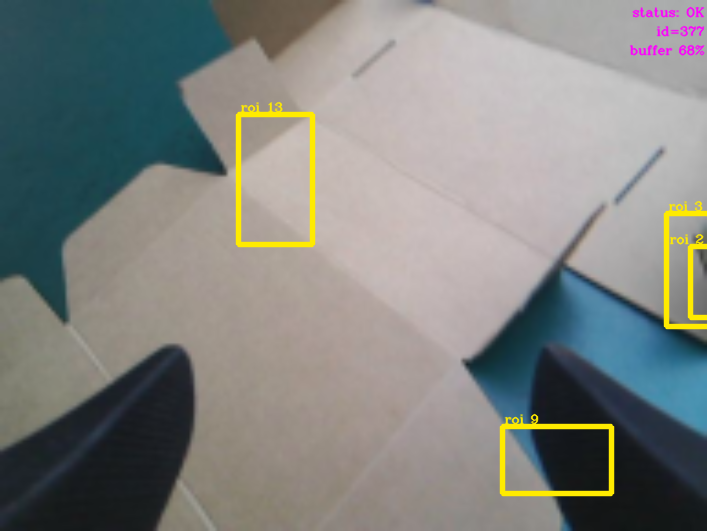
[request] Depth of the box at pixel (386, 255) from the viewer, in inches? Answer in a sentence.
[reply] Seen from the camera, the box at pixel (386, 255) lies at a depth of 16.1 inches.
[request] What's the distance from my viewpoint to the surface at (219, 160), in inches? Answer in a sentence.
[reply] The surface at (219, 160) is at a depth of 20.2 inches.
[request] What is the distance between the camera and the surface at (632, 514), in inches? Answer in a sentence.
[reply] The scene depth at the surface at (632, 514) is 3.2 inches.
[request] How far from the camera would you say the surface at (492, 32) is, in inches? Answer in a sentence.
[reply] The distance from the camera to the surface at (492, 32) is 20.2 inches.
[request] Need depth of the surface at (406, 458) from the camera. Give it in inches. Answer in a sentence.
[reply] The camera is separated from the surface at (406, 458) by 12.9 inches.
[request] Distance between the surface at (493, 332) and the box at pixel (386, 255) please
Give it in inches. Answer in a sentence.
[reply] Going straight from the surface at (493, 332) to the box at pixel (386, 255) covers 3.8 inches.
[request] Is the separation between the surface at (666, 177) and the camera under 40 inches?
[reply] yes
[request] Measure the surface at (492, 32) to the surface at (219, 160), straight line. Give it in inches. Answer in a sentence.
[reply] A string stretched from the surface at (492, 32) to the surface at (219, 160) would measure 11.1 inches.
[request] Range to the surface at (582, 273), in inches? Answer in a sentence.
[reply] The surface at (582, 273) lies at roughly 14.2 inches from the camera.
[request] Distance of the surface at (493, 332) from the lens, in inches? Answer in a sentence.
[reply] From where the picture was taken, the surface at (493, 332) is about 14.0 inches away.
